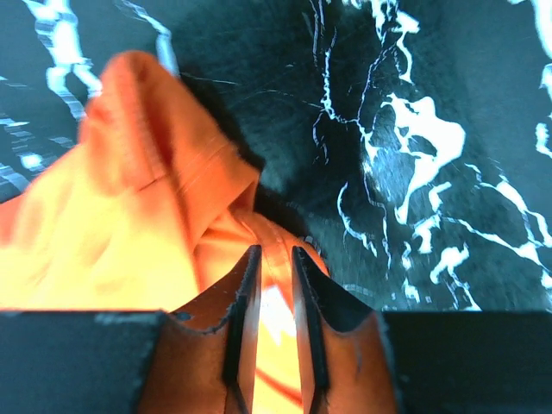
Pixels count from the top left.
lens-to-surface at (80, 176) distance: 0.157 m
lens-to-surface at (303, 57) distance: 0.140 m
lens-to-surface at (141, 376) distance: 0.038 m
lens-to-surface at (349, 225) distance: 0.165 m
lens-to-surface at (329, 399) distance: 0.074 m
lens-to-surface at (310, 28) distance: 0.135 m
